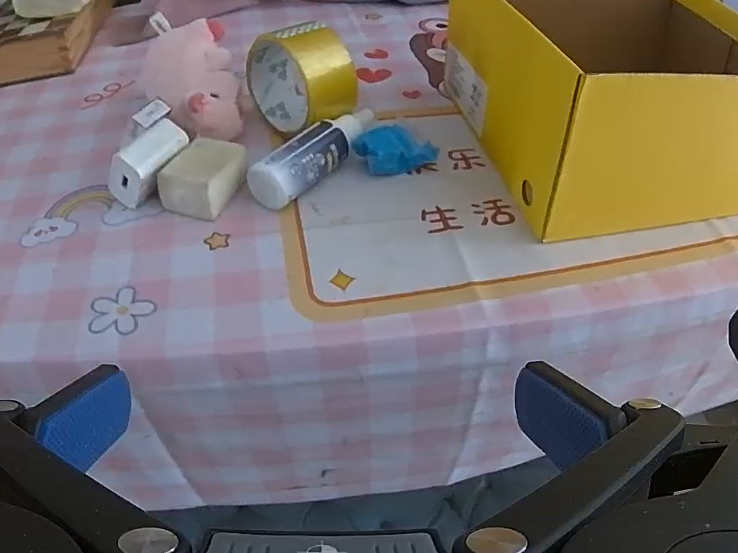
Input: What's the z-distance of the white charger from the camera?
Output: 0.380 m.
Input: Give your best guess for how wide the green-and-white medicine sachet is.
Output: I'd need a view that shows the green-and-white medicine sachet, and this one doesn't.
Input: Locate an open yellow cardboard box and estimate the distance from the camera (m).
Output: [665, 146], 0.324 m
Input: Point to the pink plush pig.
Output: [204, 83]
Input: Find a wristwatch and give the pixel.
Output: I can't spot any wristwatch.
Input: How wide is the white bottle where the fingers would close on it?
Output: I'd put it at 0.036 m.
